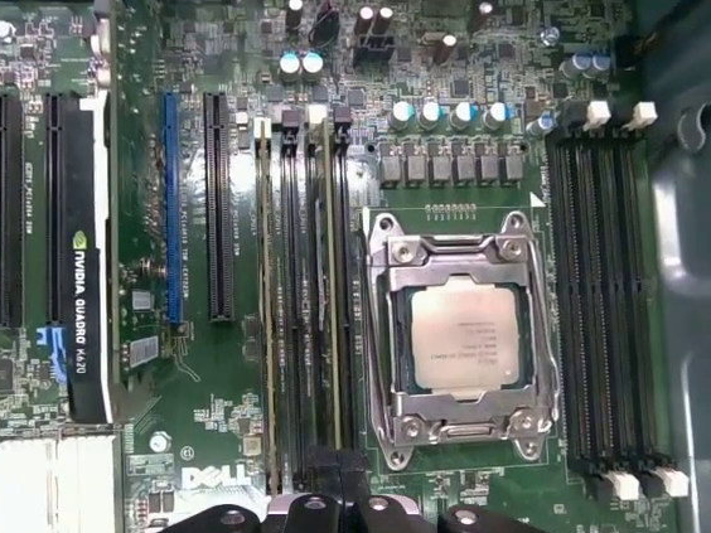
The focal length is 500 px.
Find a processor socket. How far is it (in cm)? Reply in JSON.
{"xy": [465, 335], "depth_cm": 19.8}
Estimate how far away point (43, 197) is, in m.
0.195
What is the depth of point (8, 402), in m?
0.189
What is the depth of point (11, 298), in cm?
18.9
